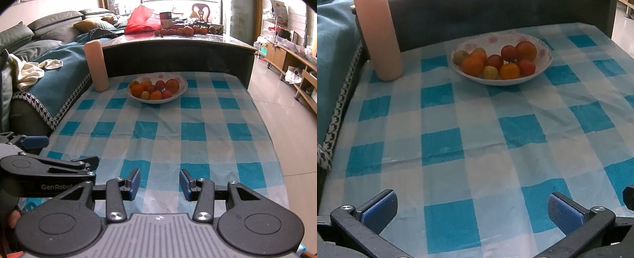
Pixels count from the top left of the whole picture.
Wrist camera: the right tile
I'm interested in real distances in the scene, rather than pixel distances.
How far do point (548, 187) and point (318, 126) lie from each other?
314 millimetres

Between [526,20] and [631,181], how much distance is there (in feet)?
1.383

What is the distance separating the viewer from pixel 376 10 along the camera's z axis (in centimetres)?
33.6

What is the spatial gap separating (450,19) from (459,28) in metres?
0.030

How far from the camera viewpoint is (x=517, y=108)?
0.346 metres

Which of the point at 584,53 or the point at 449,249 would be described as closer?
the point at 449,249

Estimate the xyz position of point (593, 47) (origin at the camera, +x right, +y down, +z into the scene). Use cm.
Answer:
(25.9, -18.1, 45.0)

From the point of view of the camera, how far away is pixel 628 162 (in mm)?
256

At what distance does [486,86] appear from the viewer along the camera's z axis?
0.390 meters

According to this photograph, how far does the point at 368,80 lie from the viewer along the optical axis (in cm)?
44.8

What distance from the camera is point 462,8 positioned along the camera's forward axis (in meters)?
0.464

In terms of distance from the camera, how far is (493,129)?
323 mm

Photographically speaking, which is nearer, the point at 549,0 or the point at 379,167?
the point at 379,167

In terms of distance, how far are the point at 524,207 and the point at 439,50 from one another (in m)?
0.391

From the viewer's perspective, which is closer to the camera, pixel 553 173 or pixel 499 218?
pixel 499 218

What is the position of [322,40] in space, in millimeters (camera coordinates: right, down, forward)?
(-265, -157, 327)

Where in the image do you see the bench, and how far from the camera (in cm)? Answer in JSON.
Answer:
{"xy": [506, 147], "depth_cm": 29.9}

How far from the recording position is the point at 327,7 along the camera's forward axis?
0.404m
